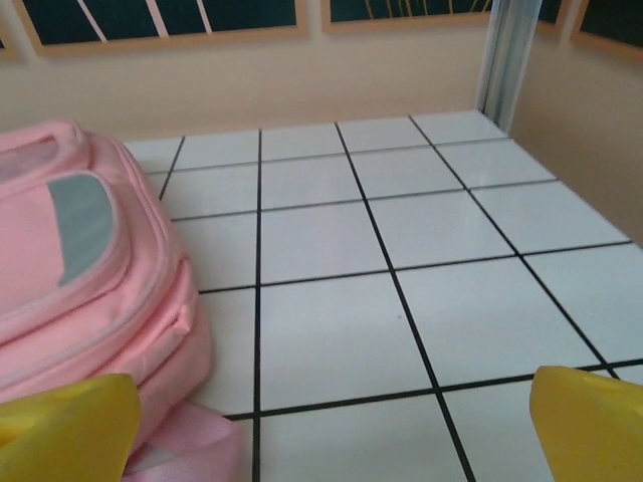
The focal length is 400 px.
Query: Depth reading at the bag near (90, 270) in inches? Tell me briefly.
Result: The bag near (90, 270) is at a depth of 7.6 inches.
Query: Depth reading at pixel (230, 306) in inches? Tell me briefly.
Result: Pixel (230, 306) is at a depth of 10.9 inches.
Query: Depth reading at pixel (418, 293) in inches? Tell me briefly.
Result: Pixel (418, 293) is at a depth of 10.9 inches.
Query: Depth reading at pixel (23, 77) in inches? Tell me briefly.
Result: Pixel (23, 77) is at a depth of 19.2 inches.
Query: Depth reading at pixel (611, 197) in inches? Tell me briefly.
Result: Pixel (611, 197) is at a depth of 14.7 inches.
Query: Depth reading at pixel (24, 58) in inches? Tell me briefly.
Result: Pixel (24, 58) is at a depth of 18.8 inches.
